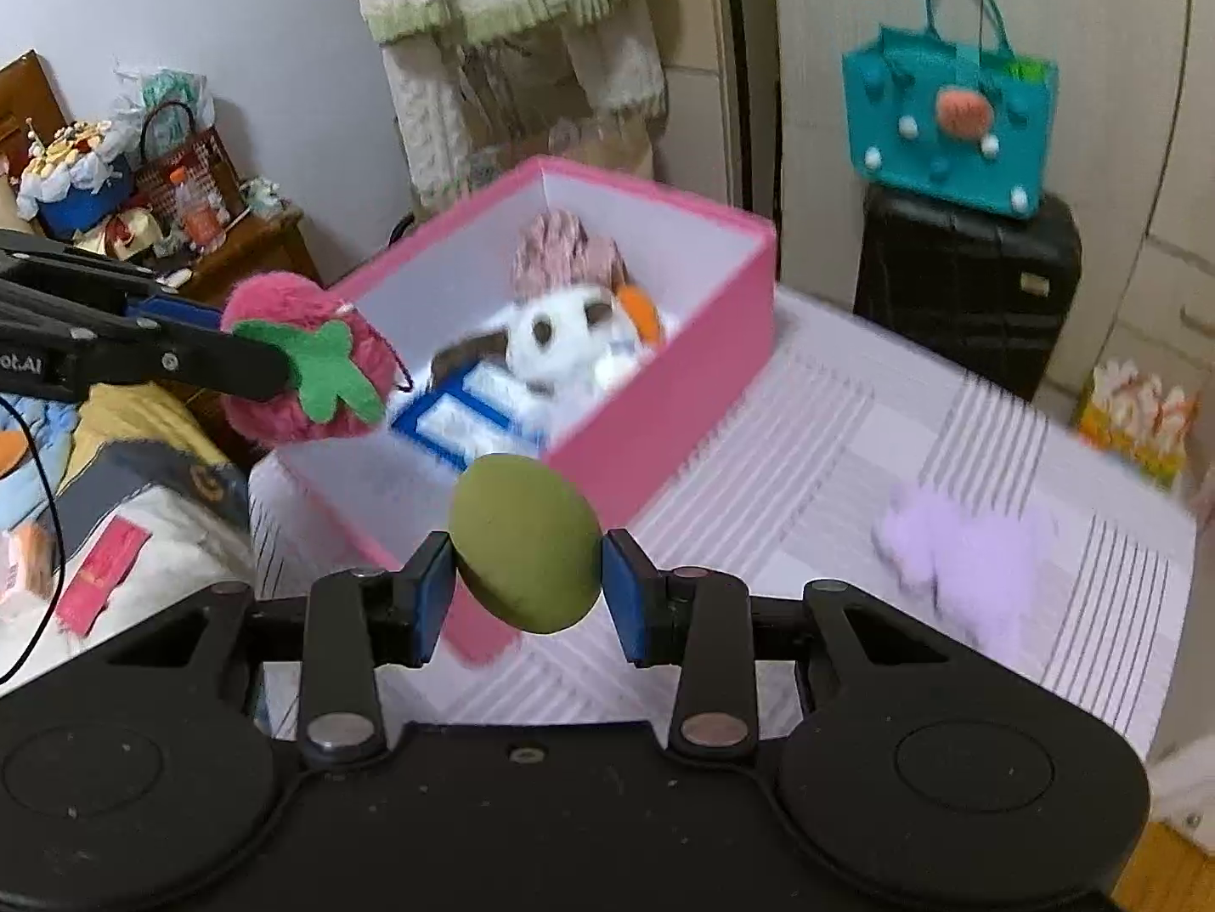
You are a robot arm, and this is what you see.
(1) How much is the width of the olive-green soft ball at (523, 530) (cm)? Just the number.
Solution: 3.1
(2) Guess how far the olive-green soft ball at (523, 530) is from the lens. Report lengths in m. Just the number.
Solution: 0.129
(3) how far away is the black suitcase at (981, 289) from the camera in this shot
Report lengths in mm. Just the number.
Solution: 720
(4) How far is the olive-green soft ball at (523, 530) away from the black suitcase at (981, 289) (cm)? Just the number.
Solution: 89.9
